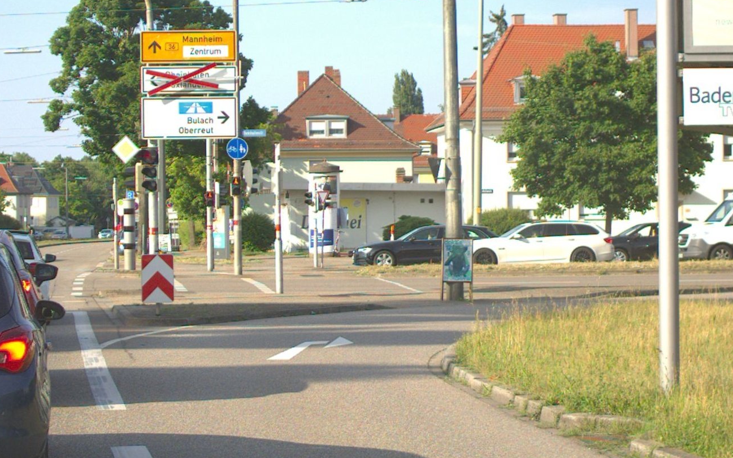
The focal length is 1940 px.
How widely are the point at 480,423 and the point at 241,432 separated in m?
2.11

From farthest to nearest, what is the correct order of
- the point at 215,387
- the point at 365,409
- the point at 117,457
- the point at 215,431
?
1. the point at 215,387
2. the point at 365,409
3. the point at 215,431
4. the point at 117,457

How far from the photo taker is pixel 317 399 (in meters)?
17.6

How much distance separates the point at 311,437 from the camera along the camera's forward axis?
14.4 metres

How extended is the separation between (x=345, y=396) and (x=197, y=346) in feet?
24.1

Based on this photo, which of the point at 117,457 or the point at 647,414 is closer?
the point at 117,457

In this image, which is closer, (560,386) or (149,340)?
(560,386)

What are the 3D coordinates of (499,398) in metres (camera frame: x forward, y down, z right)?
(17.84, 1.55, 1.22)

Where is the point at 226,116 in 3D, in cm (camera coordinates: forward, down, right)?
(3947, -228, -285)

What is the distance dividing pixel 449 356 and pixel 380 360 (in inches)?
47.5

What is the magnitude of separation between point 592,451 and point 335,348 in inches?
452

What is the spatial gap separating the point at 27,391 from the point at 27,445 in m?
0.28

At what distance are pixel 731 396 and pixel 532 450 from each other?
227cm

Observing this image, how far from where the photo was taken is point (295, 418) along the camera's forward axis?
1584 cm

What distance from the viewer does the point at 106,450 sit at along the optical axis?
13.3m

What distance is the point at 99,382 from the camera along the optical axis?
19185 mm

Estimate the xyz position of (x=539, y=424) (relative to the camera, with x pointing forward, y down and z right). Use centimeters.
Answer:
(1569, 157, 140)

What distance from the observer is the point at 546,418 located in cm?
1621

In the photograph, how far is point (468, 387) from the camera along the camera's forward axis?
62.7ft

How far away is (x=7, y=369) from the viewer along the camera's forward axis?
986cm

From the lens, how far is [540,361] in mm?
19409

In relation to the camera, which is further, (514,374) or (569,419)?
(514,374)

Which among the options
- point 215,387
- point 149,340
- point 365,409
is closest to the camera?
point 365,409
